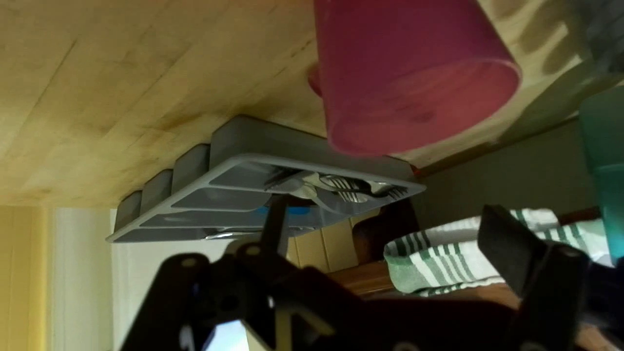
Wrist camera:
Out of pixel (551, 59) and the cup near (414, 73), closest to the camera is the cup near (414, 73).
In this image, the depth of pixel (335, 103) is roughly one hundred thirty-six millimetres.
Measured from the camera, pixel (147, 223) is three hundred seventy-three millimetres away.
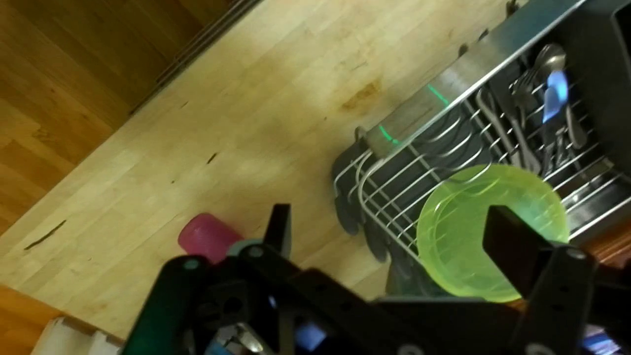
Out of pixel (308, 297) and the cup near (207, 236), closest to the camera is pixel (308, 297).
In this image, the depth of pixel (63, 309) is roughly five hundred ninety-three millimetres.
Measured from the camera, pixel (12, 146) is one thousand three hundred seventy-three millimetres away.
